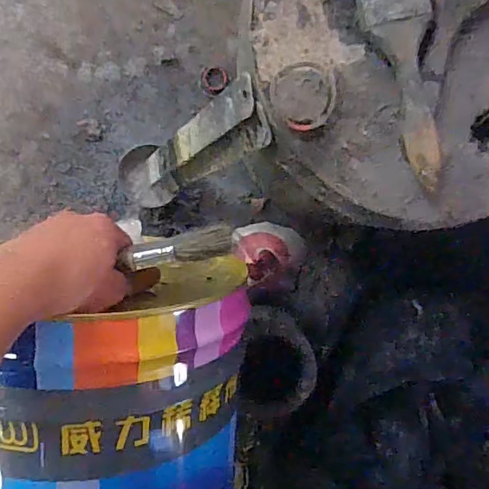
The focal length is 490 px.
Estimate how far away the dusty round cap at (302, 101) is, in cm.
32.9
